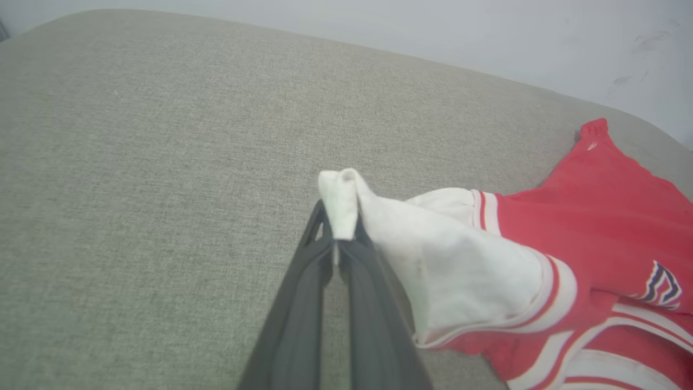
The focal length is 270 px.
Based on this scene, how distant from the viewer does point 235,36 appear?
13.00 inches

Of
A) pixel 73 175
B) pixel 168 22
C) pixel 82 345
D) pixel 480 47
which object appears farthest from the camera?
pixel 480 47

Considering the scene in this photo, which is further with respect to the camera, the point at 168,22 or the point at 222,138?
the point at 168,22

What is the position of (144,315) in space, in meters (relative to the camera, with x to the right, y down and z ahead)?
(-0.097, 0.063, 0.126)

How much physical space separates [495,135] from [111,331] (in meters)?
0.336

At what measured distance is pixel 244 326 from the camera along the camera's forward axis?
132 millimetres

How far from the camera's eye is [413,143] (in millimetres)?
237

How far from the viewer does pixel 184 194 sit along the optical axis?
0.165 m

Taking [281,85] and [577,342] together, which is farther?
[281,85]

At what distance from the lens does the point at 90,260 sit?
134 millimetres

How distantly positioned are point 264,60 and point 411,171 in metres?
0.207

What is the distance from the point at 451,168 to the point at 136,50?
0.332 meters

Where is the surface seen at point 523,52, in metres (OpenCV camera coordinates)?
(0.412, -0.306, 0.587)

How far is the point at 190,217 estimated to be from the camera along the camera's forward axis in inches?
6.16

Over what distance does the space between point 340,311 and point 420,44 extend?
599 millimetres

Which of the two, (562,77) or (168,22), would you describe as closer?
(168,22)

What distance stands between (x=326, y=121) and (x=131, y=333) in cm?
19.1

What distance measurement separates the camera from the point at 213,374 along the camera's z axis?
0.120 meters

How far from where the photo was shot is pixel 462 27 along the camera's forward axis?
1.803 ft

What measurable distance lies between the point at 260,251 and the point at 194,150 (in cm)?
9.1

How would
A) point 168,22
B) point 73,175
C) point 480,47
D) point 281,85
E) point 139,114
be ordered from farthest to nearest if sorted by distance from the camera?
point 480,47
point 168,22
point 281,85
point 139,114
point 73,175

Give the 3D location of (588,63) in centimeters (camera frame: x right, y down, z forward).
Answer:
(58.9, -29.5, 60.2)

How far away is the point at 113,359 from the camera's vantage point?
0.115 metres
